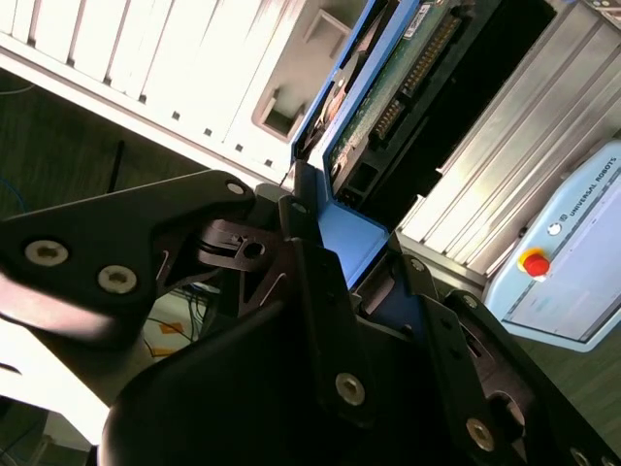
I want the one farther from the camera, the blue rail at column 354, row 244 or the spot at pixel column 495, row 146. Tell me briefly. The spot at pixel column 495, row 146 is the more distant one.
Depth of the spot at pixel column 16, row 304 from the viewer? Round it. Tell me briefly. I'd say 6 cm.
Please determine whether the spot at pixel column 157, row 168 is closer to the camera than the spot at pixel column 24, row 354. no
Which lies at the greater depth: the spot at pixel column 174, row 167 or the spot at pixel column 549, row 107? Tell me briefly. The more distant is the spot at pixel column 174, row 167.
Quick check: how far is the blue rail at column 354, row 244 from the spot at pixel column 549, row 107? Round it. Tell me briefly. approx 44 cm
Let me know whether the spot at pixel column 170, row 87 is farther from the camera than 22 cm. yes
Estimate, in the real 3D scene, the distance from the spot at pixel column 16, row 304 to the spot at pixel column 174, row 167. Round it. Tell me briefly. ~136 cm
